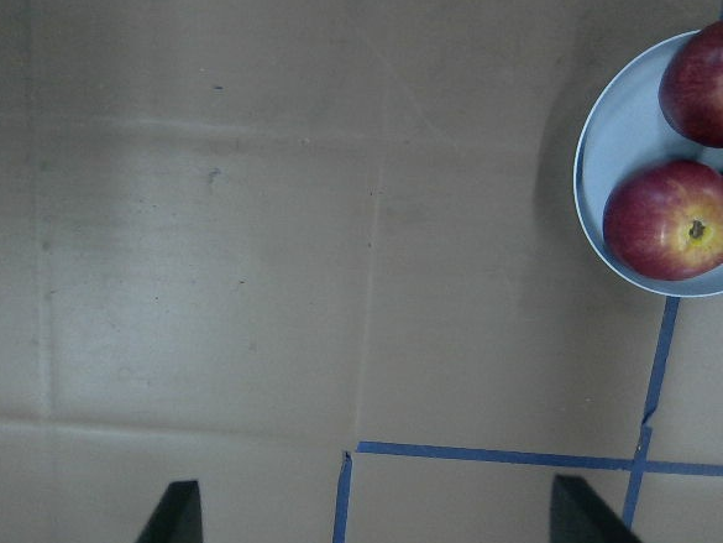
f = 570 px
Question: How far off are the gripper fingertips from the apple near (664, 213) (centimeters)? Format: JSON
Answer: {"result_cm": 29.4}

